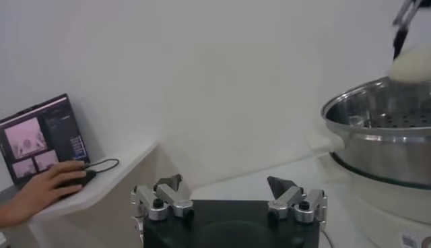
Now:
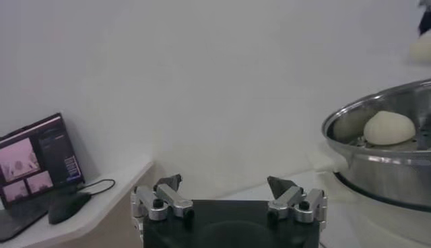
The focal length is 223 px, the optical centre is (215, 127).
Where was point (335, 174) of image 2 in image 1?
[331, 154]
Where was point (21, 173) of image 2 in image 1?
[30, 151]
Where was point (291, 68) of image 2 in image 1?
[296, 54]
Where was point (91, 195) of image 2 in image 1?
[96, 173]
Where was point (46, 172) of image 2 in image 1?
[53, 151]
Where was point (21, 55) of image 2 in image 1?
[29, 35]
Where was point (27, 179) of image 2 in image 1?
[35, 157]
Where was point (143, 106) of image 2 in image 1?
[147, 89]
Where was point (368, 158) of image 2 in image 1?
[365, 137]
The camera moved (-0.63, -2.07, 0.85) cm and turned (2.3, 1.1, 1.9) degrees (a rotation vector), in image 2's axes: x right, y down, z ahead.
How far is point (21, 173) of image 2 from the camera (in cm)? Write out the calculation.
In image 1: (30, 151)
Lens distortion: small
Without the rotation = (30, 151) rotated by (-2.3, -1.1, -1.9) degrees = (23, 167)
Disparity in y = 167 − 173 = -6 px, too small to triangulate
Depth ≈ 82.5 cm
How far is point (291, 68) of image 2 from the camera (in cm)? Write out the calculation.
In image 1: (296, 54)
Lens distortion: small
Without the rotation = (296, 54) rotated by (-2.3, -1.1, -1.9) degrees = (288, 62)
Disparity in y = 62 − 68 = -6 px, too small to triangulate
Depth ≈ 64.5 cm
